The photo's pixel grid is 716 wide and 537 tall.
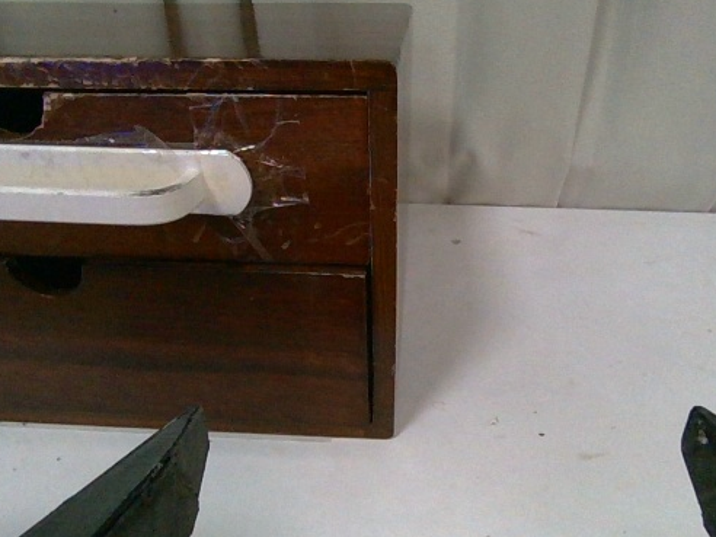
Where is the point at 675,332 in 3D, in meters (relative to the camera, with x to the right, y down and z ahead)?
(0.251, 0.050, 0.441)

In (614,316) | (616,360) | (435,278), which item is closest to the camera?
(616,360)

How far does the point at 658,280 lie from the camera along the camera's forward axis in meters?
0.51

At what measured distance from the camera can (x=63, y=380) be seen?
34.1 centimetres

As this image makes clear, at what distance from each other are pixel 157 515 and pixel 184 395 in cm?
26.6

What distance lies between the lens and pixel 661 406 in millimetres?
368

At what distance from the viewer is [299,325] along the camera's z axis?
0.984 ft

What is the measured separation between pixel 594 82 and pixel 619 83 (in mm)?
24

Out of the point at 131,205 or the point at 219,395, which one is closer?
the point at 131,205

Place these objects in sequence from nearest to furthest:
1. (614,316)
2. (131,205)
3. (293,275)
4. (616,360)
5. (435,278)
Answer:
(131,205)
(293,275)
(616,360)
(614,316)
(435,278)

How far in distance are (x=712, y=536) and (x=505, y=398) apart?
0.30 meters

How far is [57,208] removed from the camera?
243 millimetres

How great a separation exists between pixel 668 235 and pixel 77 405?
0.55 metres

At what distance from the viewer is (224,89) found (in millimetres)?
248

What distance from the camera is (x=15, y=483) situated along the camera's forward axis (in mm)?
327

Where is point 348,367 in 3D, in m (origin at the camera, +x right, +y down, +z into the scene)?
(-0.005, 0.054, 0.313)

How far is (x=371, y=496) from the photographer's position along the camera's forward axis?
31.1 centimetres

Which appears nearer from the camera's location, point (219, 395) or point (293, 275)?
point (293, 275)

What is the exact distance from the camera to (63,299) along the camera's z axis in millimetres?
308

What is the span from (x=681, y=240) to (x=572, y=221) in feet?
0.35

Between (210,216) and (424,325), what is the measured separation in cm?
22.8

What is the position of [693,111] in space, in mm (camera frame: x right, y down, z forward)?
(335, -157, 565)

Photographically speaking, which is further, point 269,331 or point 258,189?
point 269,331
